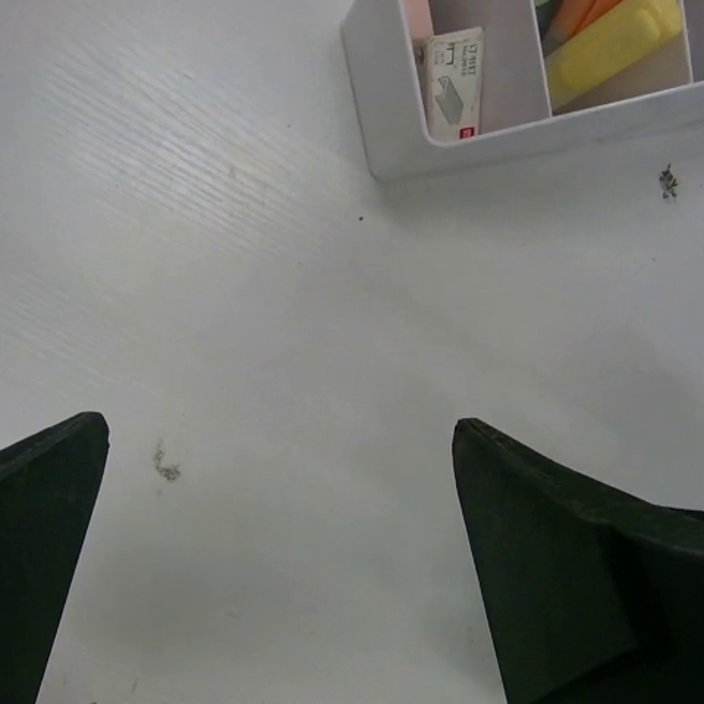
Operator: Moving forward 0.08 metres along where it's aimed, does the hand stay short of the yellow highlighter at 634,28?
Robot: Yes.
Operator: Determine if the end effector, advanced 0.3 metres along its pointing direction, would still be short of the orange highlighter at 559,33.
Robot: No.
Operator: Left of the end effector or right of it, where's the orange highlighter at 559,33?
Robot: Right.
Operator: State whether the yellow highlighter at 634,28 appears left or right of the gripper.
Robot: Right.
